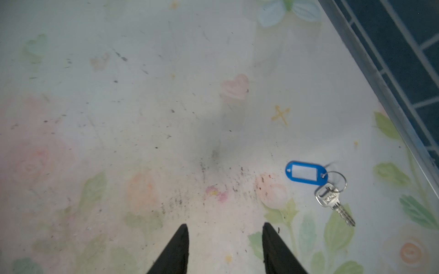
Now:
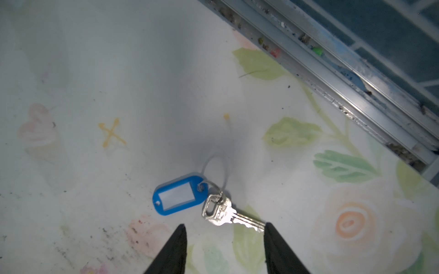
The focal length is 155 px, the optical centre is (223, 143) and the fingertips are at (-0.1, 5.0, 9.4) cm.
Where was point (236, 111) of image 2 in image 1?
[362, 143]
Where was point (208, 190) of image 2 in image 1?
[327, 180]
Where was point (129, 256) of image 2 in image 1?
[249, 195]
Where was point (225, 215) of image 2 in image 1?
[331, 202]
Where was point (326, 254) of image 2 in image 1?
[387, 266]
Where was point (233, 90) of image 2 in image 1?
[365, 131]
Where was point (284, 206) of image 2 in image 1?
[372, 217]
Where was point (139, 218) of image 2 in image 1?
[270, 174]
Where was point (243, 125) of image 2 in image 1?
[363, 153]
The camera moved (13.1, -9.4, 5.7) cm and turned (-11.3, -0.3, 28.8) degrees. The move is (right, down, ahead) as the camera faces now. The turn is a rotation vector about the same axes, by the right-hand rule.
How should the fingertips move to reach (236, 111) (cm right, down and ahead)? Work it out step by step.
Same point in image 1: (362, 143)
Lens distortion: small
Without the rotation = (362, 143) rotated by (11.3, 0.3, -28.8) degrees = (346, 40)
Parallax in x = 346 - 236 = 110 px
Pixels from centre = 346 - 223 = 123 px
Depth = (focal length × move right - pixels from centre × move ahead) / parallax = (155 × 13.1 - 123 × 5.7) / 110 = (2030.5 - 701.1) / 110 = 1329.4 / 110 = 12.1 cm
Right of the camera ≈ 1.0 cm
Down from the camera ≈ -2.3 cm
Offset = (right, down, depth) - fingertips = (1.0, -2.3, 12.1) - (-0.1, 5.0, 9.4) = (1.1, -7.3, 2.7) cm
Would closing now pinch that exact spot? no
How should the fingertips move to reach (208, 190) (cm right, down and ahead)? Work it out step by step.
Same point in image 1: (327, 180)
Lens distortion: small
Without the rotation = (327, 180) rotated by (11.3, 0.3, -28.8) degrees = (326, 95)
Parallax in x = 326 - 208 = 118 px
Pixels from centre = 326 - 223 = 103 px
Depth = (focal length × move right - pixels from centre × move ahead) / parallax = (155 × 13.1 - 103 × 5.7) / 118 = (2030.5 - 587.1) / 118 = 1443.4 / 118 = 12.2 cm
Right of the camera ≈ -1.2 cm
Down from the camera ≈ 3.5 cm
Offset = (right, down, depth) - fingertips = (-1.2, 3.5, 12.2) - (-0.1, 5.0, 9.4) = (-1.1, -1.5, 2.8) cm
Would closing now pinch that exact spot? no
